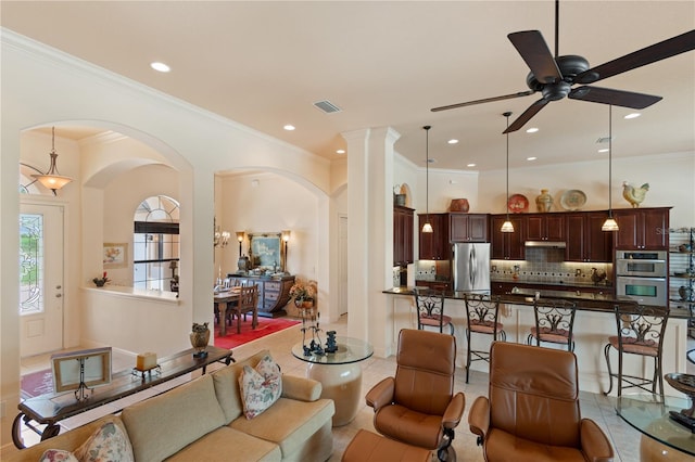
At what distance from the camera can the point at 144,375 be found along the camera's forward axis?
2.72 metres

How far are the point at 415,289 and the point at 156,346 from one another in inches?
150

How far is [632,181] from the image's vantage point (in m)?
6.64

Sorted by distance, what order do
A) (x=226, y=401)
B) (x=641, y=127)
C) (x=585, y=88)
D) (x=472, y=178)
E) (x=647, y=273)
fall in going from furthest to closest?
(x=472, y=178) → (x=647, y=273) → (x=641, y=127) → (x=226, y=401) → (x=585, y=88)

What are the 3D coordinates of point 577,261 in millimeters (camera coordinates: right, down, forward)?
(4953, 667, 6945)

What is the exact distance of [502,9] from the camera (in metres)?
2.31

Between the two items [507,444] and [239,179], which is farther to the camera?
[239,179]

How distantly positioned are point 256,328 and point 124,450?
192 inches

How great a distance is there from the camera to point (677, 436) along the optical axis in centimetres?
198

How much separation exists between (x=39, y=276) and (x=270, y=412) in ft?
16.4

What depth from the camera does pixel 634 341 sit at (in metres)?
3.51

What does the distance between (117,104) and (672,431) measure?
5383 mm

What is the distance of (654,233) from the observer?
6.09 metres

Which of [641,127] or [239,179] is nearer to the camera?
[641,127]

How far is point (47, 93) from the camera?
9.53 feet

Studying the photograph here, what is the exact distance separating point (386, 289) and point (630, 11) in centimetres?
396

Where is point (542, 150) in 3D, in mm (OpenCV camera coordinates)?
(3693, -1533, 6102)

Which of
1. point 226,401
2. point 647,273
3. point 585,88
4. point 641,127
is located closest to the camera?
point 585,88

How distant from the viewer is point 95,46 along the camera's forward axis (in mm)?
2816

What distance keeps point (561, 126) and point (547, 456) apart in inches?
176

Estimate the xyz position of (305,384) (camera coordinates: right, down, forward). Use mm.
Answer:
(-358, 1315, 2756)

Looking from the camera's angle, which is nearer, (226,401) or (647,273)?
(226,401)

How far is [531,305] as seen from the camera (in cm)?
408
